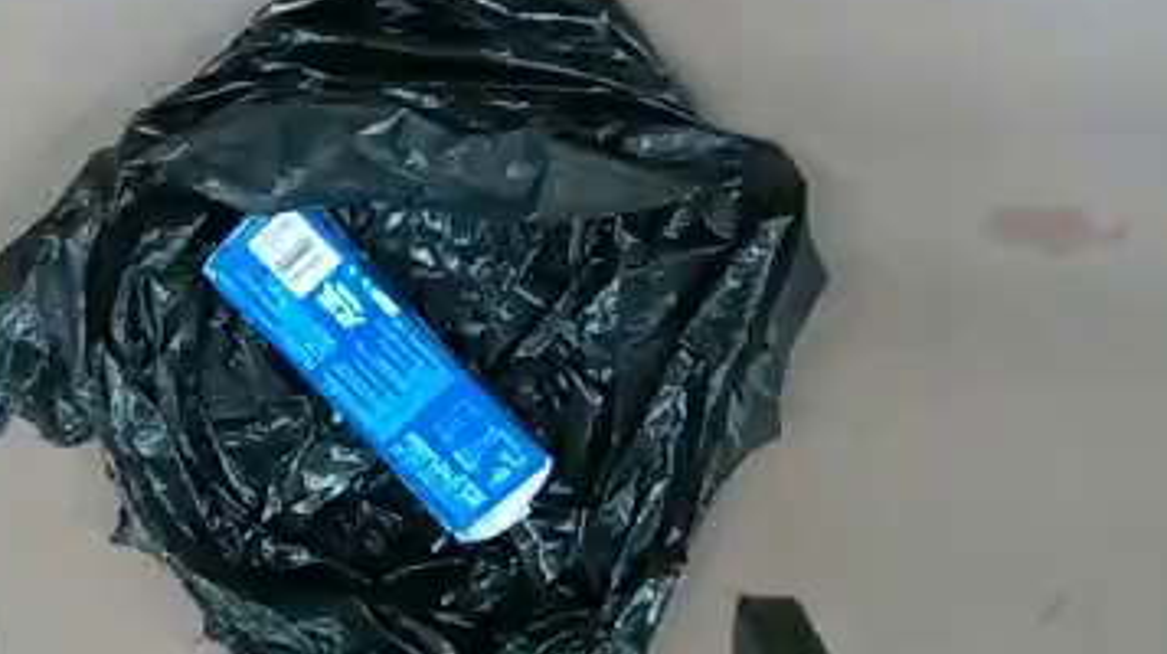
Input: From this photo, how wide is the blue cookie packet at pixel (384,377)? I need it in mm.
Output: Somewhere near 56 mm.
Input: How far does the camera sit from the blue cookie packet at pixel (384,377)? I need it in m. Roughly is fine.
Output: It's about 0.57 m away.
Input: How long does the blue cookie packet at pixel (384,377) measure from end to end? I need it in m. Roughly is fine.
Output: Approximately 0.19 m.
